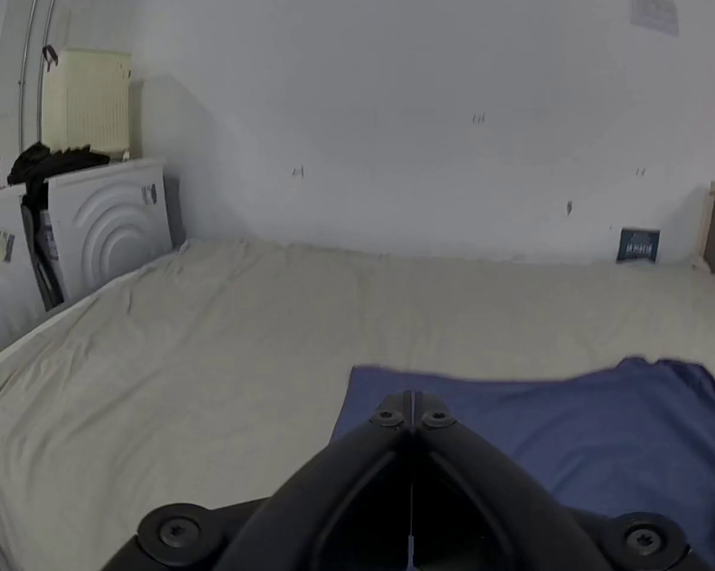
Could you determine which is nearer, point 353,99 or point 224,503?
point 224,503

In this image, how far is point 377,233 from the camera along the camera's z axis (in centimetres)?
121.5

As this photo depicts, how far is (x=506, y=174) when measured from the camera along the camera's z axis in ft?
3.307

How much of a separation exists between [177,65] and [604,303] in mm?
1813

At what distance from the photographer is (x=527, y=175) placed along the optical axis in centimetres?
98.9

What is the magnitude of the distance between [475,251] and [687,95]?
3.403 ft

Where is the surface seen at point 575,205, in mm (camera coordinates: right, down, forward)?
(742, -264, 977)

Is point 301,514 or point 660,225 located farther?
point 660,225

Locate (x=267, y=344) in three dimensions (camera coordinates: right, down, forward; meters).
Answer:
(-0.168, 0.111, 0.623)

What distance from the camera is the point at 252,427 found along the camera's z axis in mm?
440

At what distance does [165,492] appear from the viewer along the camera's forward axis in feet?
1.082

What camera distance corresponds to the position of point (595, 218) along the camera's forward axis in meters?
0.971

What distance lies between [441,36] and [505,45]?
21.6 cm

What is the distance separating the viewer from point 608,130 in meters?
0.842

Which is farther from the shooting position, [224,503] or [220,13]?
[220,13]

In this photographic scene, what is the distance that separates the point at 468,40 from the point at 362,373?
1.044m

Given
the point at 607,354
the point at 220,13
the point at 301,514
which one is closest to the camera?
the point at 301,514

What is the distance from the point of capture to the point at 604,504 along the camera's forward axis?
267 millimetres

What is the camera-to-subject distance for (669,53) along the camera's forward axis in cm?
63.9

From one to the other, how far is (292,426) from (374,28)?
116.6cm

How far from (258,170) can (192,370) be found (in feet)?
3.034

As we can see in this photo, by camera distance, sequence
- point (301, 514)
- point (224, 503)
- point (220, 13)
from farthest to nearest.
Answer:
point (220, 13) > point (224, 503) > point (301, 514)

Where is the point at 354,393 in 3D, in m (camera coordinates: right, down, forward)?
(-0.008, 0.161, 0.495)
